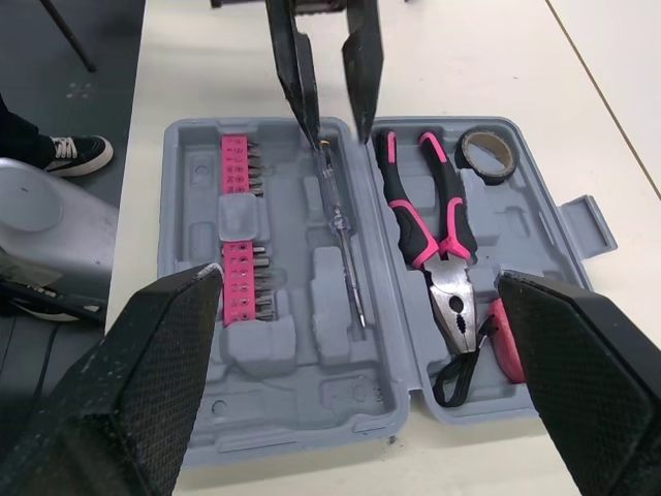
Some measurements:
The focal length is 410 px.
- point (170, 399) depth (from camera): 69 mm
- camera range to point (566, 457): 74 mm
- point (264, 412) distance from lens: 198 mm
- point (272, 171) vs point (308, 321) nearer: point (308, 321)
